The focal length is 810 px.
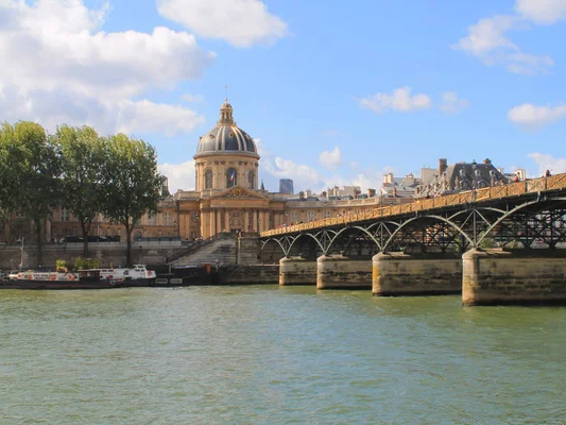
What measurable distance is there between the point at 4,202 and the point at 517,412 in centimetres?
6066

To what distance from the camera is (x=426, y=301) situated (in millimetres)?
46092

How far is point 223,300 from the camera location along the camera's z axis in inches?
2060

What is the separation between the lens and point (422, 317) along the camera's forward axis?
37369 millimetres

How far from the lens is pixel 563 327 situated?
3145 cm

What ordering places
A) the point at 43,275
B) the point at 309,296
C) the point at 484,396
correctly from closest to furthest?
the point at 484,396, the point at 309,296, the point at 43,275

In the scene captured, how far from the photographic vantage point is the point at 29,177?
7219 centimetres

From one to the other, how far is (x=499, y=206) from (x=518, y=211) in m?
1.61

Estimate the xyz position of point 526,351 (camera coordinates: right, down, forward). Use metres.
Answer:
(8.01, 4.56, 26.69)

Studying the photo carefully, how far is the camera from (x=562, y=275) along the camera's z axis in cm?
3938

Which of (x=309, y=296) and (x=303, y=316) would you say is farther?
(x=309, y=296)

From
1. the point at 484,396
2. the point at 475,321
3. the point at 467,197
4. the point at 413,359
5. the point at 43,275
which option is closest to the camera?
the point at 484,396

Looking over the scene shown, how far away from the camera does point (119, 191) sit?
257 ft

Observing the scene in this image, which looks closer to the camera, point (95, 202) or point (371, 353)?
point (371, 353)

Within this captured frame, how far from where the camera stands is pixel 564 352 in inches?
1034

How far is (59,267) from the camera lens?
234 feet

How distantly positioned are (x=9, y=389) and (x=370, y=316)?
2015 centimetres

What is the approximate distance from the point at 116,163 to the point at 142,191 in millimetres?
3716

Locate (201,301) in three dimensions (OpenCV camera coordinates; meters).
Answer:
(-5.20, 5.64, 51.90)

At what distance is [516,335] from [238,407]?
538 inches

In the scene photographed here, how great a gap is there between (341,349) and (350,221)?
97.3ft

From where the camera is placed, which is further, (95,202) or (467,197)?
(95,202)

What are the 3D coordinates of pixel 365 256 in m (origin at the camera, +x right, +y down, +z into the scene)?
(6.53, 3.47, 64.03)
